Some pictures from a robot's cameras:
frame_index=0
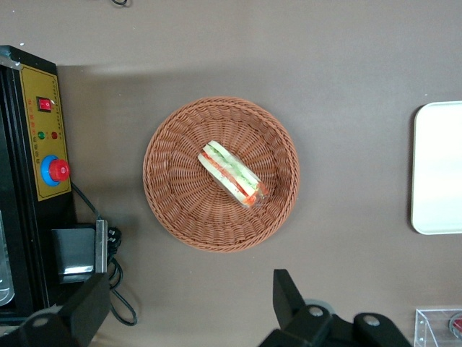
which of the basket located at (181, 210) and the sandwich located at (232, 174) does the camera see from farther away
basket
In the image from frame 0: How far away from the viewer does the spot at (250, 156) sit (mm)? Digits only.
553
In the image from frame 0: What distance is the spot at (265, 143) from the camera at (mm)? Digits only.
550
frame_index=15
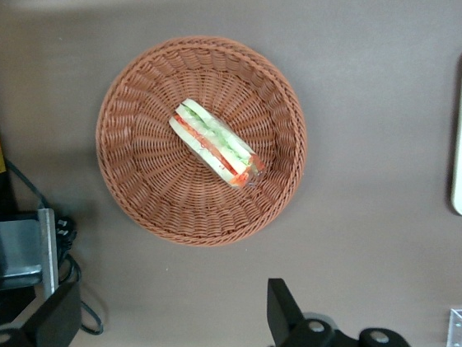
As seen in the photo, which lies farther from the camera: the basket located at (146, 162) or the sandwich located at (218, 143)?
basket
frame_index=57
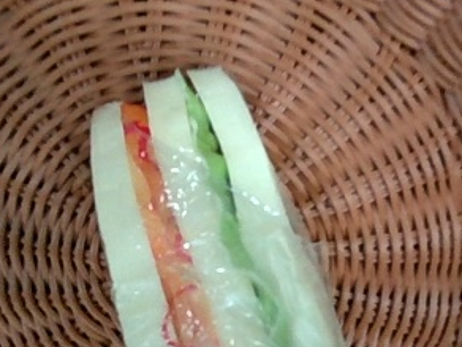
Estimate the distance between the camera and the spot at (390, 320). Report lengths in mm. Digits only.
219
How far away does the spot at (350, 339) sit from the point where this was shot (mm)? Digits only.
222
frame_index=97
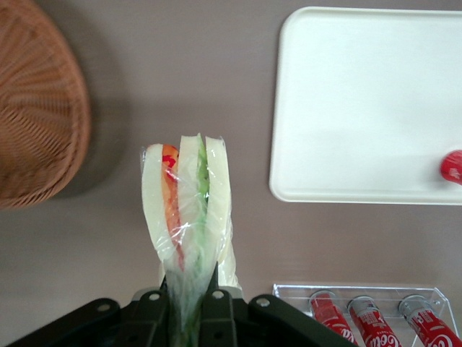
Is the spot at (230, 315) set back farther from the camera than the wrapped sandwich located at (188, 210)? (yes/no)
no
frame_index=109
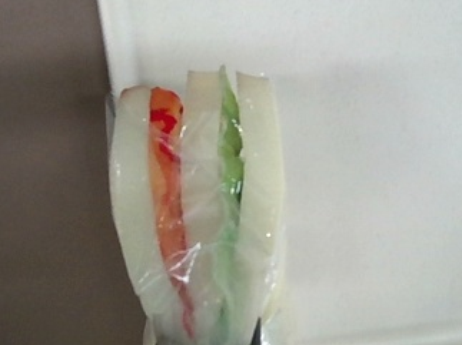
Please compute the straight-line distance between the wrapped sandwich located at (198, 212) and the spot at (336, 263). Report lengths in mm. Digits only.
159
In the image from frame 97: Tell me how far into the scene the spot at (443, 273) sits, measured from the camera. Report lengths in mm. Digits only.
499
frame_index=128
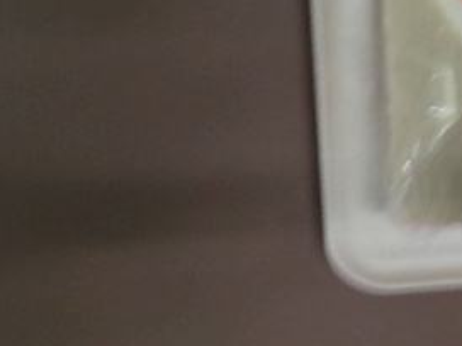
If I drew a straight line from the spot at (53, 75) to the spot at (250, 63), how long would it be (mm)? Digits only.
94
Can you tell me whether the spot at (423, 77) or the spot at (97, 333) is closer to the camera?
spot at (423, 77)
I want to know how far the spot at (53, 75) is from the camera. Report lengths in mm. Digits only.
323
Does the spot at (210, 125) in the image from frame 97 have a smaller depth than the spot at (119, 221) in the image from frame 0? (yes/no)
yes
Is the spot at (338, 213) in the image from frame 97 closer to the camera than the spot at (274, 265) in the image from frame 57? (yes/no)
no
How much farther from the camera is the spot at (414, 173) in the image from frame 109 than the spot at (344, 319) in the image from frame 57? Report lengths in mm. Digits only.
46
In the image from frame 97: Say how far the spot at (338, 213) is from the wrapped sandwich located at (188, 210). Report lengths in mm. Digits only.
376
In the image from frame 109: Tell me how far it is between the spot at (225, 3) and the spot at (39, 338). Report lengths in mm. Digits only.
194
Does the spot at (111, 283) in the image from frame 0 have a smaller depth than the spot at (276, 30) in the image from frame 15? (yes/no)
no
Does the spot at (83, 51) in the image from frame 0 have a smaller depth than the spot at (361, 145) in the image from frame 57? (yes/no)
no
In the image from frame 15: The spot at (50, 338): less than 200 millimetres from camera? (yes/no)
yes
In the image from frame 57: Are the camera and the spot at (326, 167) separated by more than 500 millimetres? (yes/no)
no
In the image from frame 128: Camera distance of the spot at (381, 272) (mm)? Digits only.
351
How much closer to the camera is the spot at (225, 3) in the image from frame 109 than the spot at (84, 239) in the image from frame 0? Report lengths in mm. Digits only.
293
